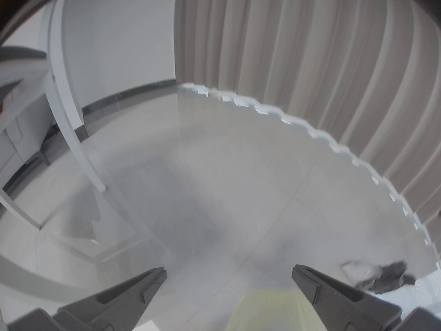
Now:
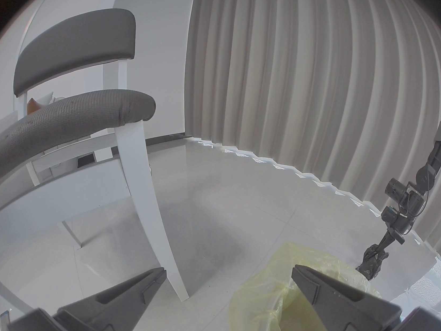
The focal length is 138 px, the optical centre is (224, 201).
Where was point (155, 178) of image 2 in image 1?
[126, 133]
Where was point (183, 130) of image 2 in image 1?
[173, 75]
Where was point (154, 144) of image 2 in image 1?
[139, 93]
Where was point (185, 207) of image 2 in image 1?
[152, 168]
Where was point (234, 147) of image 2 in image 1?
[233, 93]
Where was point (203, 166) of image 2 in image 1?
[189, 114]
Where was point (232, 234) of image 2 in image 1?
[208, 211]
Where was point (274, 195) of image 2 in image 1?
[277, 155]
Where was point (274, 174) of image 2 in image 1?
[280, 129]
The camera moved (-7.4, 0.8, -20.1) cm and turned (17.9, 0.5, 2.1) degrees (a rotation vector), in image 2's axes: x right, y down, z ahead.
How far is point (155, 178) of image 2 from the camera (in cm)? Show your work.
Match in image 1: (126, 133)
Lens distortion: too large to triangulate
Estimated depth ≈ 89.6 cm
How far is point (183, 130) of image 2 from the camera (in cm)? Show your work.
Match in image 1: (173, 75)
Lens distortion: too large to triangulate
Estimated depth ≈ 187.7 cm
